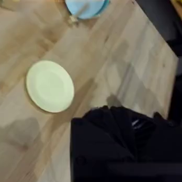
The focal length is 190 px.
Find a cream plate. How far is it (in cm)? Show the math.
Location: (50, 85)
Edges: (30, 67), (69, 106)
Span in pixels = √((69 − 30)² + (106 − 67)²) = 55 px
Physical span ≈ 11.6 cm
Distance from the camera = focal length × physical span ÷ span in pixels = 190 × 11.6 ÷ 55 = 40.1 cm
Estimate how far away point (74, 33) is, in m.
0.505
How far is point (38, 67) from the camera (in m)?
0.402
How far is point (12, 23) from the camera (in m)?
0.403
